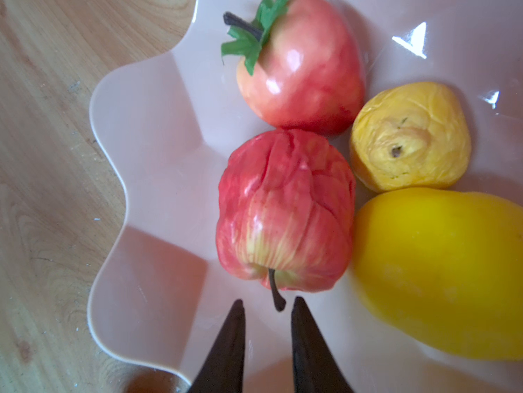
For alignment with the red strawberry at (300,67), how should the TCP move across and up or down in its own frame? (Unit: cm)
Right 1.2 centimetres, then up 8.2 centimetres.

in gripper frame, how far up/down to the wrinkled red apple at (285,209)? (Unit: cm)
Up 4.1 centimetres.

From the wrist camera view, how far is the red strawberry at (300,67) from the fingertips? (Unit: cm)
9.5 centimetres.

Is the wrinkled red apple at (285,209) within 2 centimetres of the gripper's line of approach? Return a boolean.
False

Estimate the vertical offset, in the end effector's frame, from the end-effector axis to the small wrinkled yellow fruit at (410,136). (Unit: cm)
Up 5.9 centimetres.

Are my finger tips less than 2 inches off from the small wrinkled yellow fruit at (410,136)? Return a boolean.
False

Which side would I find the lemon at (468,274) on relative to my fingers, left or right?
Right.

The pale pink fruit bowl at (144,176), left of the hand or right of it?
Left.

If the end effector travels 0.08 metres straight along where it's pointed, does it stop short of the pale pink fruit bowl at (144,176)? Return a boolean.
False

